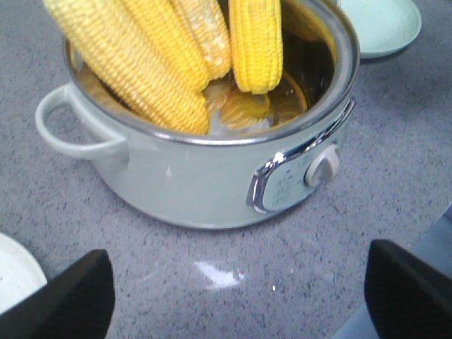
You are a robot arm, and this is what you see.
<question>What would the camera-frame (x right, y down, z forward) coordinates of the corn be, in cm, if you shifted the origin to the gripper's fingertips?</question>
<answer>1.4, -16.8, 23.2</answer>
